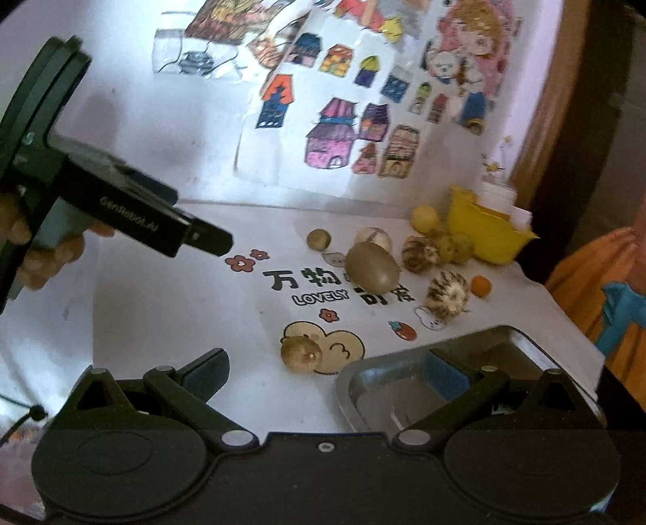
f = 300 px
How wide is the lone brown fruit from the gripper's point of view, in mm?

30

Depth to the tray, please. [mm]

217

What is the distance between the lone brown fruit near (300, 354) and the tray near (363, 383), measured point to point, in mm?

54

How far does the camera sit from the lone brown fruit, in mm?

205

